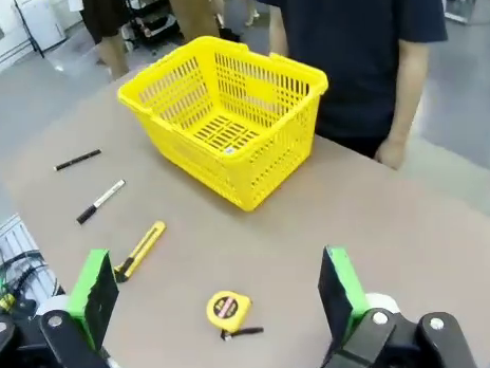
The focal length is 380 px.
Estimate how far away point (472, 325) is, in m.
0.436
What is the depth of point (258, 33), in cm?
313.2
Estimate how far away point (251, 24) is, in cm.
326.3
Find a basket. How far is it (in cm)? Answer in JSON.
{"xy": [228, 111], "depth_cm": 91.7}
